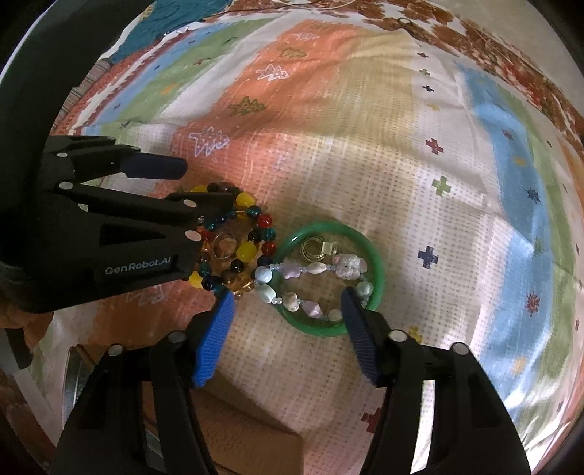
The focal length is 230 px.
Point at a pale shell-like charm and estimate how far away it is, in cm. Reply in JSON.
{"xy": [313, 310], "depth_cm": 13.1}
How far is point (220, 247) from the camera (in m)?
0.153
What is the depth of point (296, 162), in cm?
16.2
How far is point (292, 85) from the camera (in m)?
0.205
